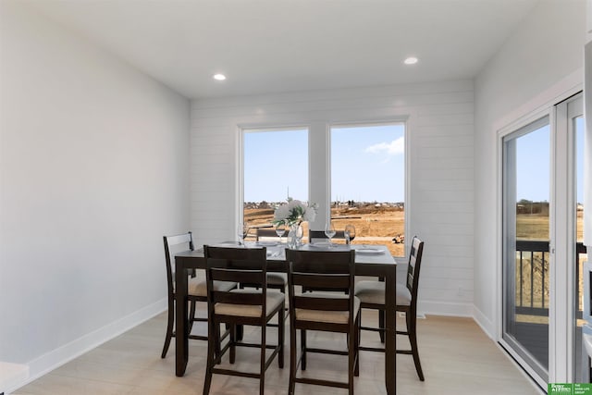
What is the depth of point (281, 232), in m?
3.098
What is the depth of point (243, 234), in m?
3.213
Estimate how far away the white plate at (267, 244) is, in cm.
314.6
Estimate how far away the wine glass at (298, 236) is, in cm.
303.4
